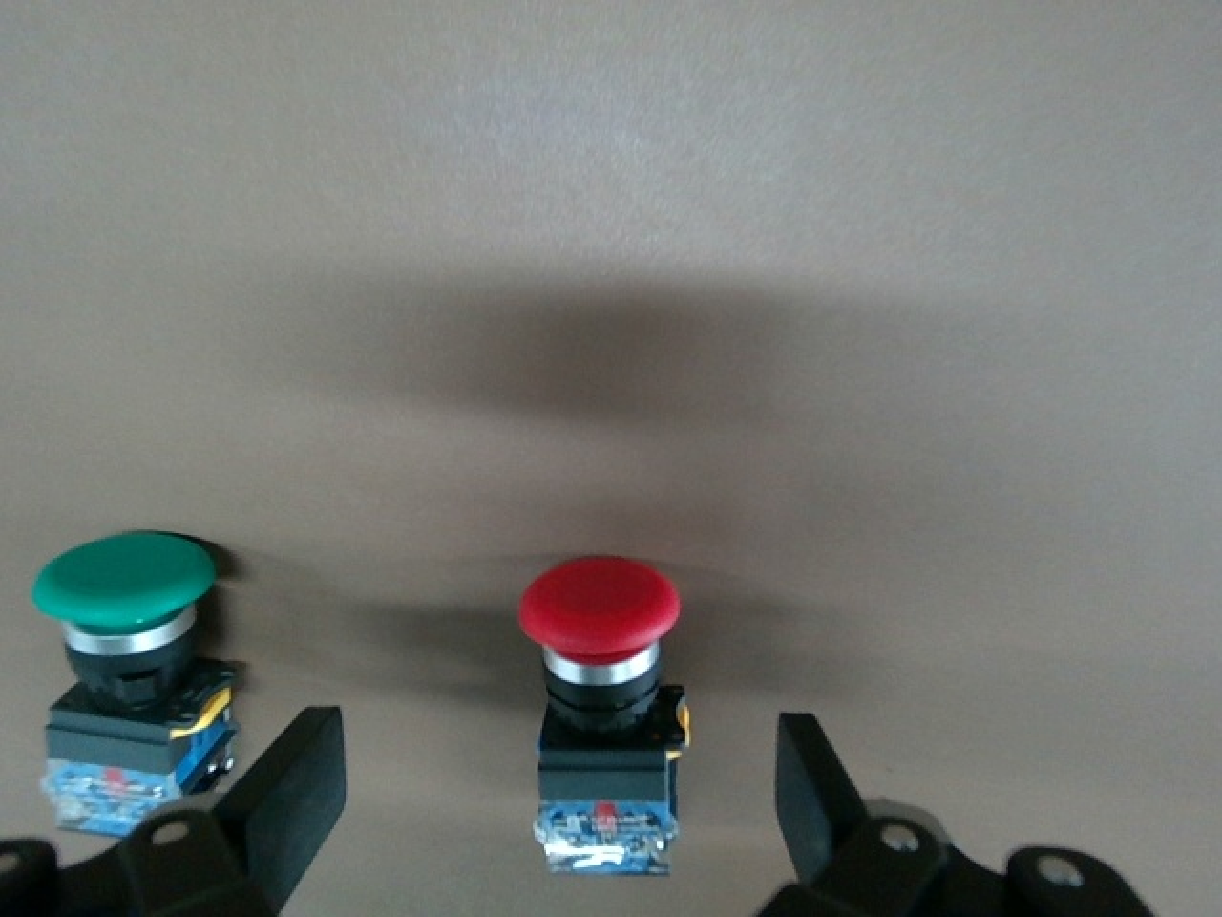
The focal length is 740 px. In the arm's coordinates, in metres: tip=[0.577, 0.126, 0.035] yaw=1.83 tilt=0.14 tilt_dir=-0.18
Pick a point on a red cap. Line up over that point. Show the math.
Red cap: at (602, 608)
Spot straight below the gripper: (572, 700)
Error right in the image: about 0.007 m
Error up in the image: about 0.022 m
Image right, in the arm's axes = (cos(yaw), sin(yaw)) = (cos(1.83), sin(1.83)) = (-0.256, 0.967)
Image up, in the arm's axes = (-sin(yaw), cos(yaw)) = (-0.967, -0.256)
Move = error right * image right + error up * image up = 0.007 * (-0.256, 0.967) + 0.022 * (-0.967, -0.256) = (-0.023, 0.001) m
Target = tip + move = (0.577, 0.126) + (-0.023, 0.001) = (0.554, 0.127) m
Distance to move = sqrt((-0.023)^2 + 0.001^2) = 0.023 m
Lined up before the move (within 0.02 m)? 0.023 >= 0.02, so no
